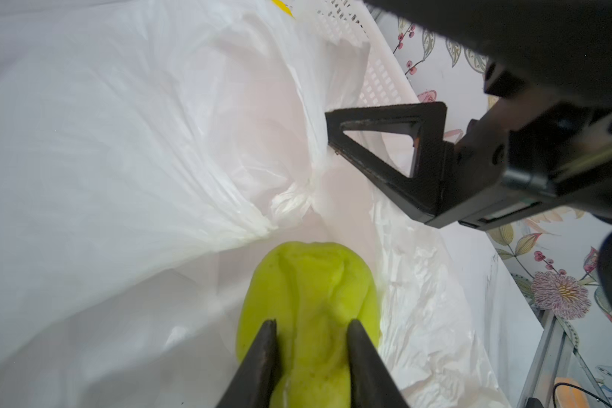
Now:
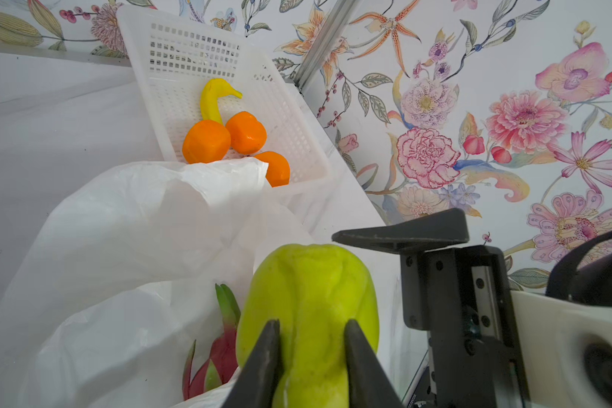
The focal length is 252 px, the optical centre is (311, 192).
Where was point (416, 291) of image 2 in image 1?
moved
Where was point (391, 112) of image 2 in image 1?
hidden
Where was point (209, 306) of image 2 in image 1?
hidden
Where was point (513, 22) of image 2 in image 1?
out of view
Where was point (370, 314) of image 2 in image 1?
moved
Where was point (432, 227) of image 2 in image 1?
moved
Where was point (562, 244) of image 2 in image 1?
out of view
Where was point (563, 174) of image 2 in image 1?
out of view
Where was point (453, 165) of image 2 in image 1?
hidden
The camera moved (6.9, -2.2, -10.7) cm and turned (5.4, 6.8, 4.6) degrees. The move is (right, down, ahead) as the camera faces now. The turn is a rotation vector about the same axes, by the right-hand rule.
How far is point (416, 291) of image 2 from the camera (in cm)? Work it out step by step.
Same point in image 1: it moved, so can't triangulate
Estimated depth: about 18.3 cm
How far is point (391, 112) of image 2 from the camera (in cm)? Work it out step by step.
Same point in image 1: hidden, so can't triangulate
Estimated depth: about 65.7 cm
